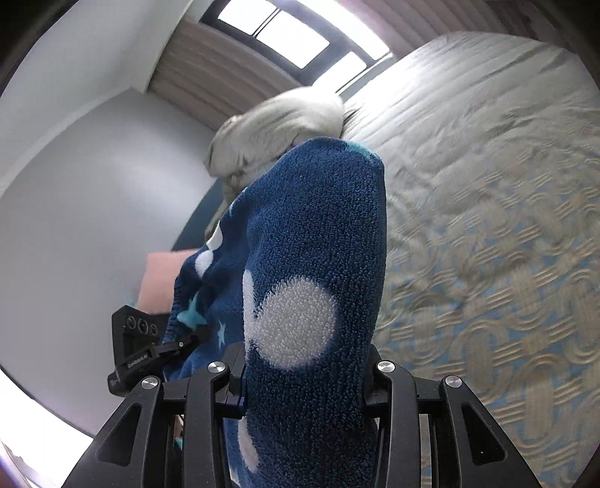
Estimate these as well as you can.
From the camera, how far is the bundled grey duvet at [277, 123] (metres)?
Depth: 0.736 metres.
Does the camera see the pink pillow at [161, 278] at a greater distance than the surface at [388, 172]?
Yes
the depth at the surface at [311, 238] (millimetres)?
Its depth is about 89 millimetres.
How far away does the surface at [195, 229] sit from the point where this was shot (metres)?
Approximately 1.432 metres.
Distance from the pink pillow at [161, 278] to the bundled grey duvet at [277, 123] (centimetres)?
Best guess: 96.8 centimetres.
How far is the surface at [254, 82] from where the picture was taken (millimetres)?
That's 1675 millimetres.
